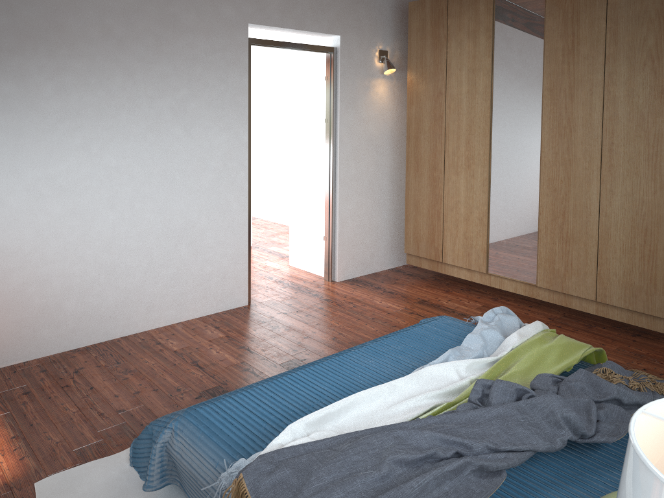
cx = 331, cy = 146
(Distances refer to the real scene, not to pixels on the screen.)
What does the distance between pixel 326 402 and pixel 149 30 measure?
263 cm

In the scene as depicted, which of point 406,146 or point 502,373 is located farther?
point 406,146

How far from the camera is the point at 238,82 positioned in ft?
14.1

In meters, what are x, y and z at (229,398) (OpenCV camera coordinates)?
(-0.43, 1.07, 2.39)

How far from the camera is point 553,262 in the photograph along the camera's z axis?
4.14 meters

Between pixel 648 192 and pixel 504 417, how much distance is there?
2308 mm

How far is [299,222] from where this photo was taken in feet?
18.0

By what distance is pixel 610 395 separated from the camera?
2.21 meters

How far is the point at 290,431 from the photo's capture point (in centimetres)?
195

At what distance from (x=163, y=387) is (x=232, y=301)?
1.26 metres

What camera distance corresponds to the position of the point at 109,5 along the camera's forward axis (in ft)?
11.9

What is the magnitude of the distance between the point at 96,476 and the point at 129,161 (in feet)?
6.40

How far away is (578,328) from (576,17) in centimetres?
219

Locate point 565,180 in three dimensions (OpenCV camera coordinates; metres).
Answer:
(1.67, 0.25, 4.06)

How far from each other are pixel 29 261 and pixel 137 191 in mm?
761

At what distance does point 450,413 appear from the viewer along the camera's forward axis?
2059 mm

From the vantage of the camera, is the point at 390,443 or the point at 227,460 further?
the point at 227,460

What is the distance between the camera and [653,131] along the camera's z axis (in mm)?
3610

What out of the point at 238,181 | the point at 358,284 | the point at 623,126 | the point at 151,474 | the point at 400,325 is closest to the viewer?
the point at 151,474

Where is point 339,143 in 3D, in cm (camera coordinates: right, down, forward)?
(7, -2, 500)

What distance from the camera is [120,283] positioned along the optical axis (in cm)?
377

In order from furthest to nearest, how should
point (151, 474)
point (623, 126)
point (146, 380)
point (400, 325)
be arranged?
point (400, 325)
point (623, 126)
point (146, 380)
point (151, 474)
